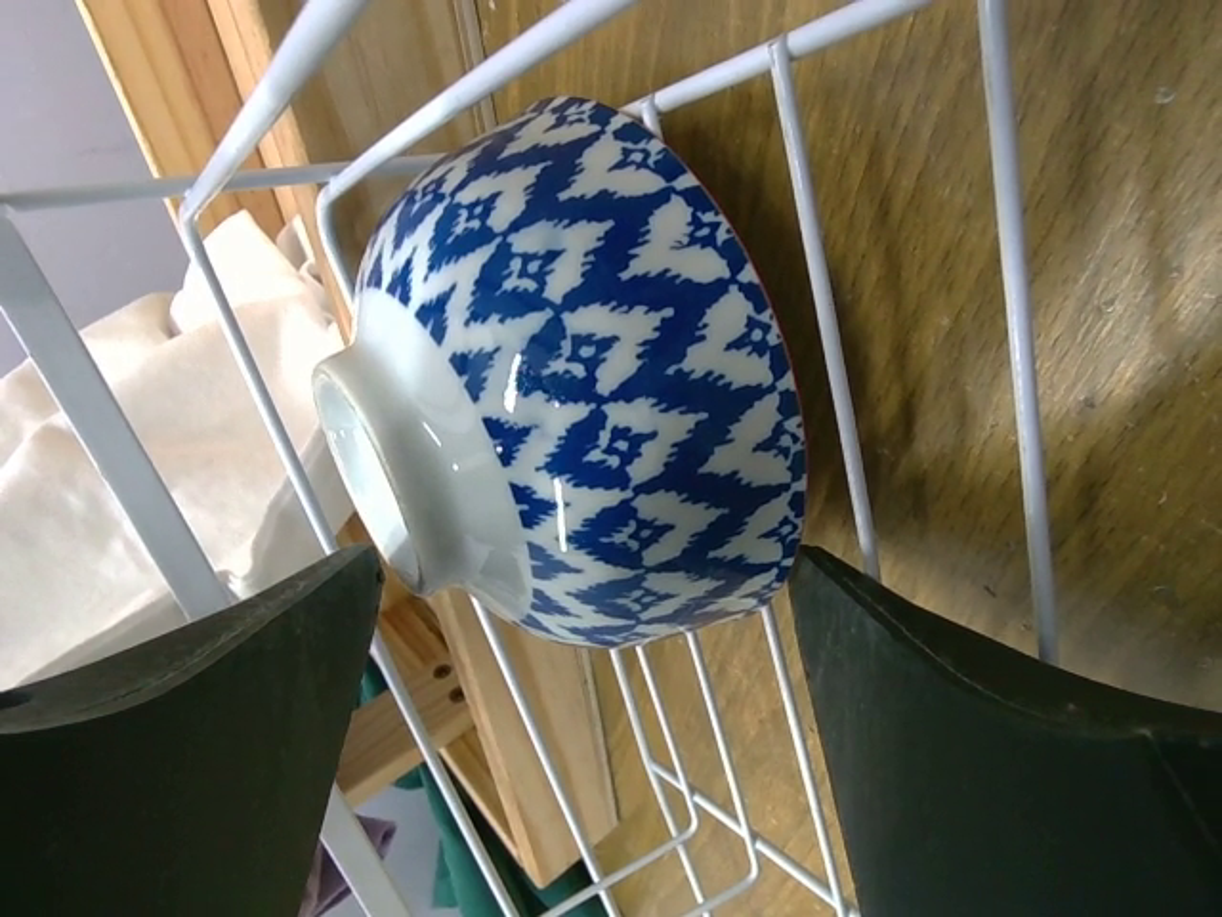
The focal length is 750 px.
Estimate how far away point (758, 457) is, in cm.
11.8
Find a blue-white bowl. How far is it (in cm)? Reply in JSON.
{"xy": [558, 409], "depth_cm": 11.1}
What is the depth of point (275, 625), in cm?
10.4
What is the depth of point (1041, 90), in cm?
9.3
